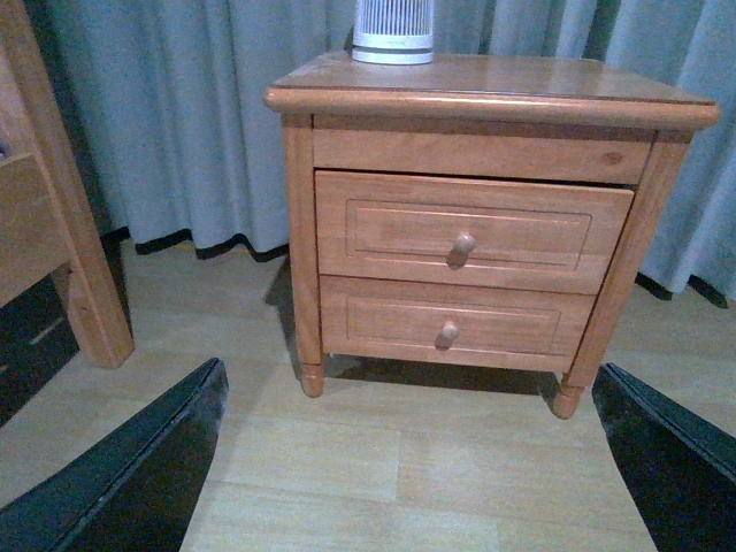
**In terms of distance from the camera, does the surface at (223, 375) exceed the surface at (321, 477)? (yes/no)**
no

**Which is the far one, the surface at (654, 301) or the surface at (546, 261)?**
the surface at (654, 301)

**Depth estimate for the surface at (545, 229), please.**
around 52.4 centimetres

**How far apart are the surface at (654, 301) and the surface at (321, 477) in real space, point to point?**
around 80.5 centimetres

